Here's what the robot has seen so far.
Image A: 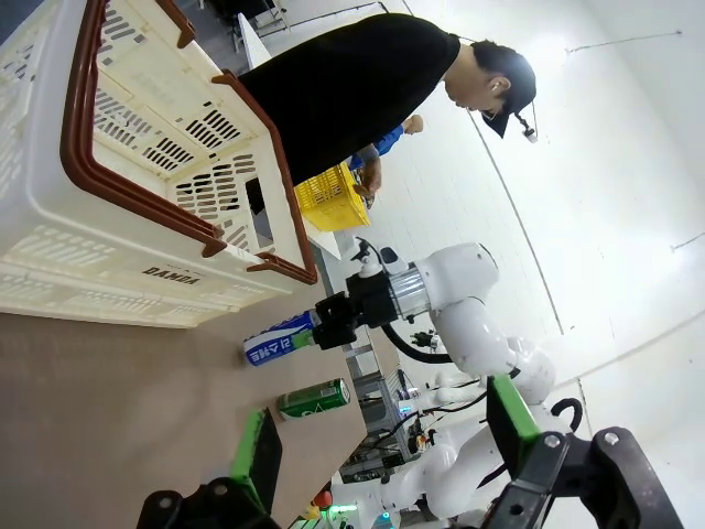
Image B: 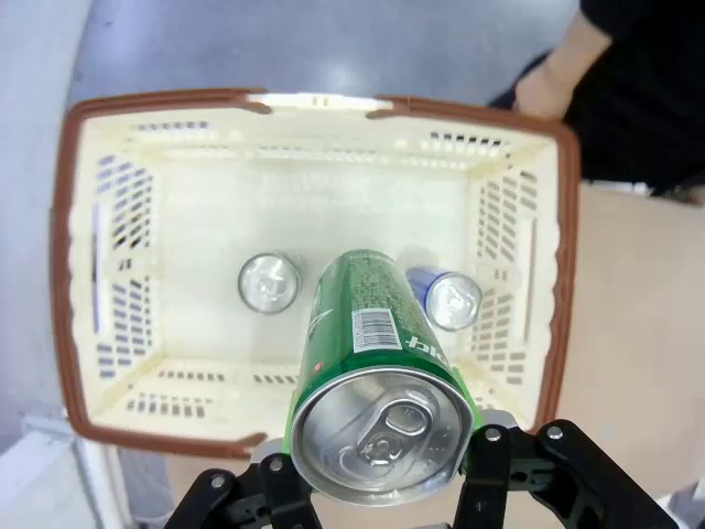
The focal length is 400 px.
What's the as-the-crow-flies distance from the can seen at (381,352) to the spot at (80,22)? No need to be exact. Best guess: 2.0 m.
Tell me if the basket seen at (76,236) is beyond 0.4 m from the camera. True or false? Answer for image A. False.
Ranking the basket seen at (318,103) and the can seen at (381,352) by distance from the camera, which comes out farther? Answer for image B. I'd go with the basket.
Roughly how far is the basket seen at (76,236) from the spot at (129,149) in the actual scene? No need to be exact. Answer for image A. 0.4 m or so.
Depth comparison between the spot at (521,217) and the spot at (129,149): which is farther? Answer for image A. That's the spot at (521,217).
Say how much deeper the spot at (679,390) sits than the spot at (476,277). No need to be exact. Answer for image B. About 0.1 m further away.
